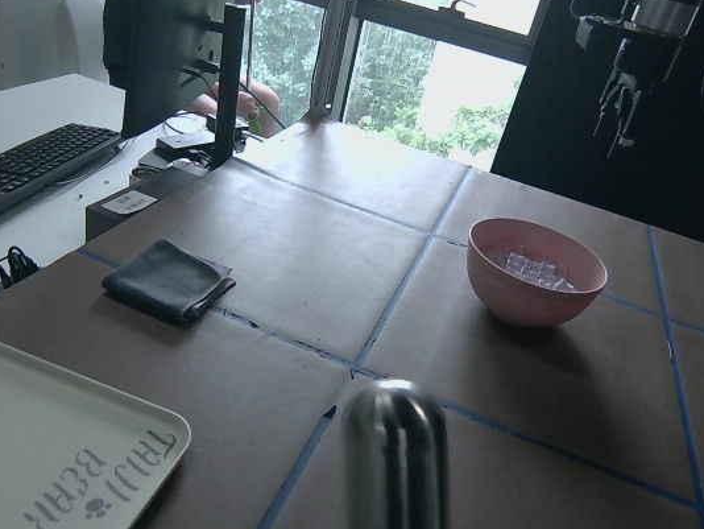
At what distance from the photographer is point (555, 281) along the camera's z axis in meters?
0.90

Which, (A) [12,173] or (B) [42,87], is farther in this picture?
(B) [42,87]

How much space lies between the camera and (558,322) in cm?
82.2

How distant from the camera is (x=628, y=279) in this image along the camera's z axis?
1.07 meters

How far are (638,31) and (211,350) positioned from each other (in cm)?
68.6

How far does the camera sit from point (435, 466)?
13.7 centimetres

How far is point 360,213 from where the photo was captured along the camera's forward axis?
3.520 ft

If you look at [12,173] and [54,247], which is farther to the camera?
[12,173]

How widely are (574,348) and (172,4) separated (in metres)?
0.85

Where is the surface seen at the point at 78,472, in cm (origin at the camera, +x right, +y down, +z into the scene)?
(-23.3, 17.8, 52.0)

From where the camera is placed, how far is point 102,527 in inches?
19.02

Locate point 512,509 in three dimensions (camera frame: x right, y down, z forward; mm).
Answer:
(154, 236, 587)

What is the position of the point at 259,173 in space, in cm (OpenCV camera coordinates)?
(-17.0, -16.7, 112.5)

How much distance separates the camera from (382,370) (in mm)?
724

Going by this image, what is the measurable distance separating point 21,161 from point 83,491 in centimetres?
82.0

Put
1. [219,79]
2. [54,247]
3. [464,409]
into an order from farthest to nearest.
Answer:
[219,79] → [54,247] → [464,409]

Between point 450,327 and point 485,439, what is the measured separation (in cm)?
19.8

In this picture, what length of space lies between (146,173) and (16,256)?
0.38 m

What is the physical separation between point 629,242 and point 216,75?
91.8 centimetres

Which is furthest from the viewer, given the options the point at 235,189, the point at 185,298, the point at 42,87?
the point at 42,87

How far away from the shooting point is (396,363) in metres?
0.74

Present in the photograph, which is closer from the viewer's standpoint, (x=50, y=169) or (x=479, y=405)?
(x=479, y=405)

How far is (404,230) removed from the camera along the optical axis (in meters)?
1.05
